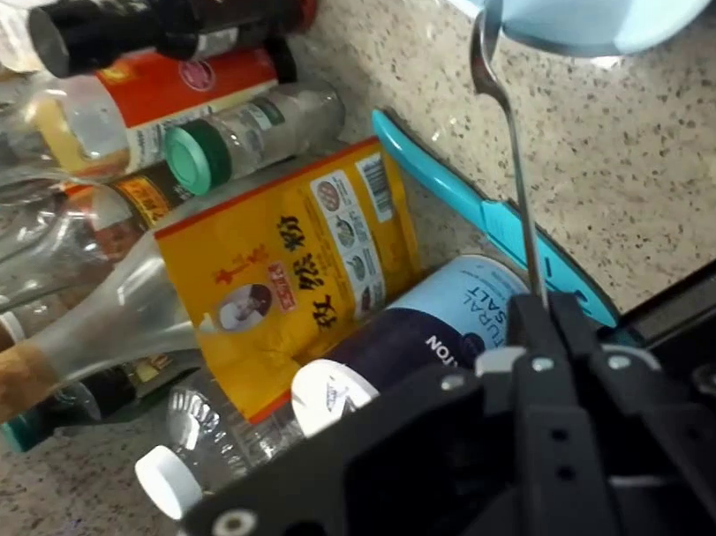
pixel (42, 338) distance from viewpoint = 339 mm.
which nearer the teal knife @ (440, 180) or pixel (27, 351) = Pixel (27, 351).
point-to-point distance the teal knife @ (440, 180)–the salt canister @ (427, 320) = 91 mm.
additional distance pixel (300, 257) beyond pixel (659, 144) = 86 mm.
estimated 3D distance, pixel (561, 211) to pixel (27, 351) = 284 mm.
